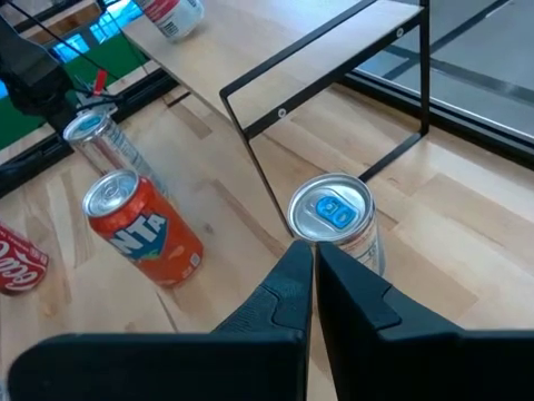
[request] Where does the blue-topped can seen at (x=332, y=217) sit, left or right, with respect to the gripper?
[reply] Right
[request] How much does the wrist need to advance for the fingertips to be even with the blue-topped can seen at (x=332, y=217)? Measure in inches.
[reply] 3.8 in
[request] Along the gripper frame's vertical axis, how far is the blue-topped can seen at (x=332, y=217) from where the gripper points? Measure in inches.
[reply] 1.1 in down
